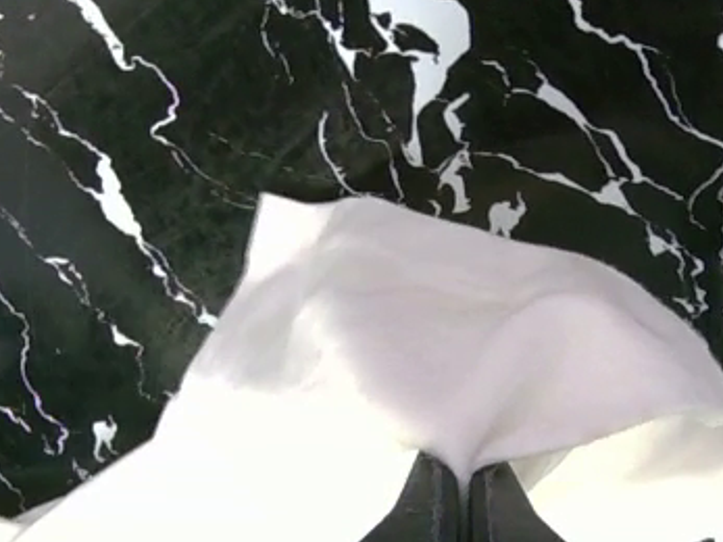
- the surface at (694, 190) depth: 23 cm.
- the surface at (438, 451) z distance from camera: 14 cm.
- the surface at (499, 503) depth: 11 cm.
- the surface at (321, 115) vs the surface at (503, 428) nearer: The surface at (503, 428).
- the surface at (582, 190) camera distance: 24 cm.
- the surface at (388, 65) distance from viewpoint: 25 cm.
